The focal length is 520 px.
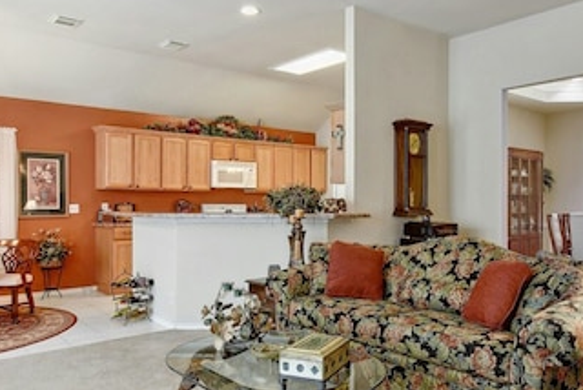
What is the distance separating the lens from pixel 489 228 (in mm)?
5484

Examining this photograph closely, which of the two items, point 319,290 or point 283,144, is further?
point 283,144

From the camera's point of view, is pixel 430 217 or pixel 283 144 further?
pixel 283 144

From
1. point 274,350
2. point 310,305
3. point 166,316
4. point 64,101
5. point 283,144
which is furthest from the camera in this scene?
point 283,144

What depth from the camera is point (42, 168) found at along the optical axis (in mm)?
6973

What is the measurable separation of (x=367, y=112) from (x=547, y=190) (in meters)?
5.56

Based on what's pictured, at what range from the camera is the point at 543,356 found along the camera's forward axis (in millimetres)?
2179

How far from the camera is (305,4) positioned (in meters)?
4.92

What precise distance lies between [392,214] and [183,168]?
3519mm

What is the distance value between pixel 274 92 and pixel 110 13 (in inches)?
129

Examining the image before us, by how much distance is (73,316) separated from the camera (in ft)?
18.8

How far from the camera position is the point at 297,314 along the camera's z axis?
3539 mm

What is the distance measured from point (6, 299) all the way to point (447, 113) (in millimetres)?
5876

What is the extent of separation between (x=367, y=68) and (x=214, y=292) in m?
2.63

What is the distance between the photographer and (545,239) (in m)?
8.96

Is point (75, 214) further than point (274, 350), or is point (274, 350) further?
point (75, 214)

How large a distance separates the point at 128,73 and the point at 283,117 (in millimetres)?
2676

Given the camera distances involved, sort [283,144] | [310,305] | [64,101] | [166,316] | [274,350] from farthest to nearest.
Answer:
[283,144] → [64,101] → [166,316] → [310,305] → [274,350]

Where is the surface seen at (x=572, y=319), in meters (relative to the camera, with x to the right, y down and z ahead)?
(1.28, 0.57, 2.24)

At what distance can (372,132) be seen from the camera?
506 cm

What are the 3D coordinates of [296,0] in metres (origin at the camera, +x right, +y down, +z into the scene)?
(0.06, -1.80, 4.84)

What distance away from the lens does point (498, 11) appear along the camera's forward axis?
4.93m

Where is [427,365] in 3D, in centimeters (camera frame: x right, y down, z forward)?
(73, 91, 271)
